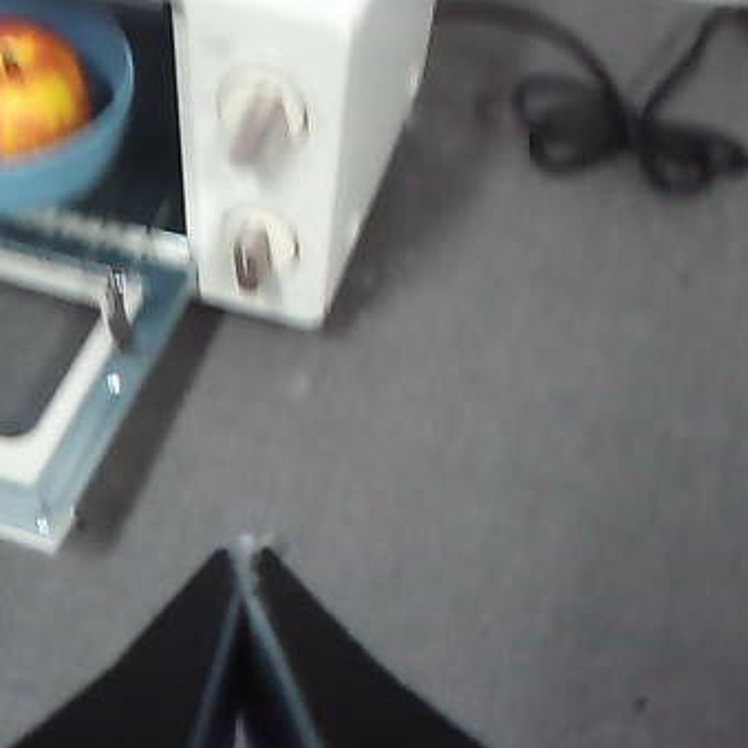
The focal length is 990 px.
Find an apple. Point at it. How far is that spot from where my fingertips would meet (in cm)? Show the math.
Where the fingertips would meet: at (246, 572), depth ≈ 13.4 cm
Apple: at (1, 80), depth ≈ 41.3 cm
Ahead = object depth - fingertip depth = 41.3 - 13.4 = 27.9 cm
Right of the fingertips ≈ -10.2 cm
Down from the fingertips ≈ -15.0 cm
Straight-line distance = sqrt(ahead^2 + right^2 + down^2) = sqrt(27.9^2 + (-10.2)^2 + (-15.0)^2) = 33.3 cm
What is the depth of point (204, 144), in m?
0.415
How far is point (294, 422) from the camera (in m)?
0.491
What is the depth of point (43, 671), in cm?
41.7
